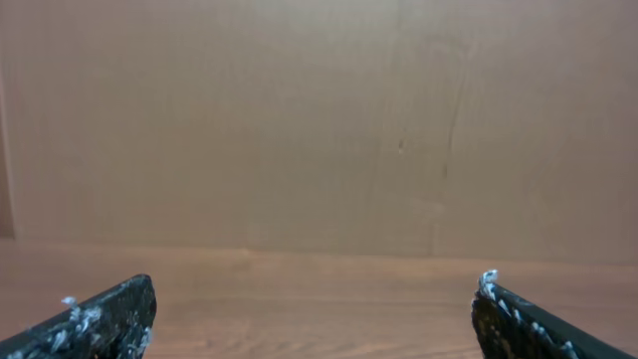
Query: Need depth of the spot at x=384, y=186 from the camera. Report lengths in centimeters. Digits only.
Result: 64.9
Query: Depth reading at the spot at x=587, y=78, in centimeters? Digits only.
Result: 62.4
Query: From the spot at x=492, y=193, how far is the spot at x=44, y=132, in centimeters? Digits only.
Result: 86.1
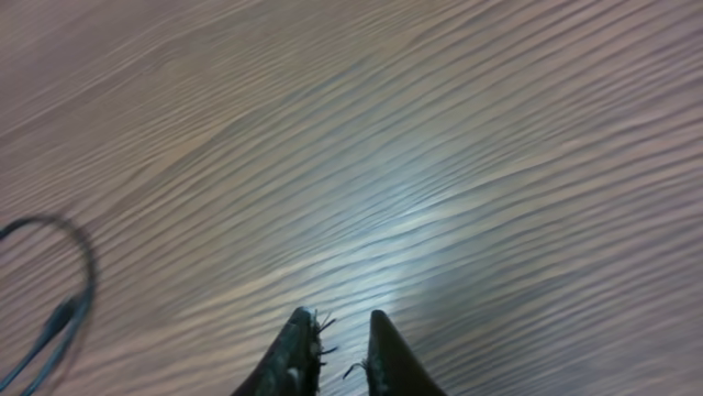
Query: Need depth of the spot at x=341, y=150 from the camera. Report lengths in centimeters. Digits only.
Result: 25.2
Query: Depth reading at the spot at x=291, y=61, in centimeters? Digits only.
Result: 27.7
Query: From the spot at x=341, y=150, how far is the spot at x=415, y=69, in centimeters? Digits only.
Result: 7.9
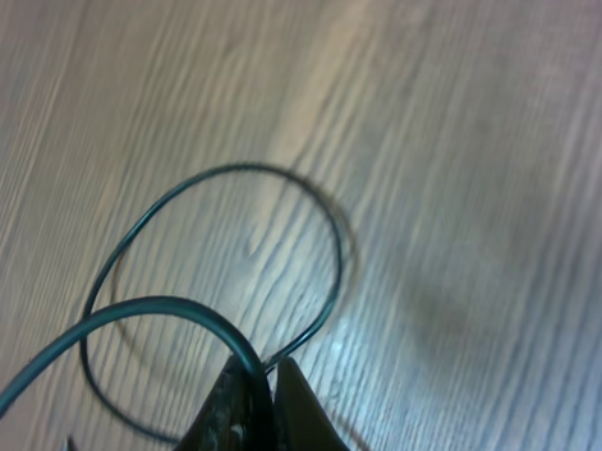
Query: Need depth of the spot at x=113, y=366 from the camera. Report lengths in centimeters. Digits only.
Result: 28.8
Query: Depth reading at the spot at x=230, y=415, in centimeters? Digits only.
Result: 6.4
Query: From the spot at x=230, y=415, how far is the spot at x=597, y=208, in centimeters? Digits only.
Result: 24.1
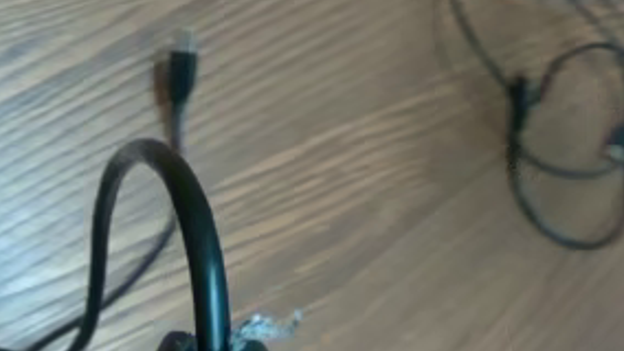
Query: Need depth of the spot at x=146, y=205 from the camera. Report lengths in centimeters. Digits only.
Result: 39.9
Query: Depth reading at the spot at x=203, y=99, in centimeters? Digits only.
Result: 43.2
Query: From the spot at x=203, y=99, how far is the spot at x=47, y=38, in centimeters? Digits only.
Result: 10.0
